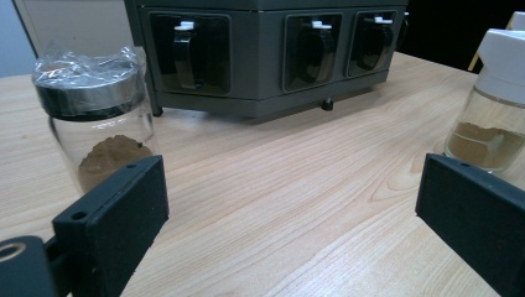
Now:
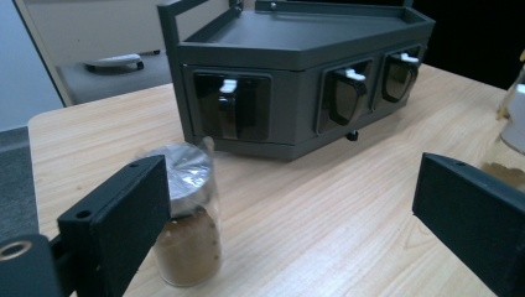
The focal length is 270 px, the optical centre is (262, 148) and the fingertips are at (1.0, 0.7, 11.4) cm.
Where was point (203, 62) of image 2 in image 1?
[160, 3]
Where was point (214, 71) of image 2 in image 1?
[171, 11]
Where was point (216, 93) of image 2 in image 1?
[173, 37]
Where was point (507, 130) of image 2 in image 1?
[480, 79]
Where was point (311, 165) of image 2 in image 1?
[279, 127]
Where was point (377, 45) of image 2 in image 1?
[348, 2]
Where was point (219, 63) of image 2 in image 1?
[176, 4]
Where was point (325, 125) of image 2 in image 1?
[292, 82]
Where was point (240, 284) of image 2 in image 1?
[178, 225]
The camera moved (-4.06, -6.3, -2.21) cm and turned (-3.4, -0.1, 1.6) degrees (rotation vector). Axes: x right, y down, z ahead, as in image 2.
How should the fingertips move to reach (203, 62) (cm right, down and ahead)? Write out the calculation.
Match in image 1: (160, 3)
Lens distortion: small
With the camera's turn undone = (160, 3) rotated by (3.4, 0.1, -1.6) degrees = (153, -15)
Shift in y = -15 - 62 = -77 px
Pixels from centre = -15 - 148 = -163 px
Depth = (focal length × move down - pixels from centre × move ahead) / shift = (270 × (-6.3) - (-163) × (-2.21)) / (-77) = (-1701 - 360.23) / (-77) = -2061.23 / (-77) = 26.8 cm
Right of the camera = (x - centre x) × depth / focal length = (203 - 262) × 26.8 / 270 = -5.9 cm
Down from the camera = (y - centre y) × depth / focal length = (62 - 148) × 26.8 / 270 = -8.5 cm
From the fingertips = (right, down, depth) - fingertips = (-5.9, -8.5, 26.8) - (1.0, 0.7, 11.4) = (-6.9, -9.2, 15.4) cm
Would the fingertips close on that exact spot? no
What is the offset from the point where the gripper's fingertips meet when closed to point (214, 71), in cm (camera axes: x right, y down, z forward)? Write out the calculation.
Match in image 1: (171, 11)
Lens distortion: small
With the camera's turn undone = (171, 11) rotated by (3.4, 0.1, -1.6) degrees = (164, -7)
Shift in y = -7 - 71 = -78 px
Pixels from centre = -7 - 148 = -155 px
Depth = (focal length × move down - pixels from centre × move ahead) / shift = (270 × (-6.3) - (-155) × (-2.21)) / (-78) = (-1701 - 342.55) / (-78) = -2043.55 / (-78) = 26.2 cm
Right of the camera = (x - centre x) × depth / focal length = (214 - 262) × 26.2 / 270 = -4.7 cm
Down from the camera = (y - centre y) × depth / focal length = (71 - 148) × 26.2 / 270 = -7.5 cm
From the fingertips = (right, down, depth) - fingertips = (-4.7, -7.5, 26.2) - (1.0, 0.7, 11.4) = (-5.7, -8.2, 14.8) cm
Would the fingertips close on that exact spot? no
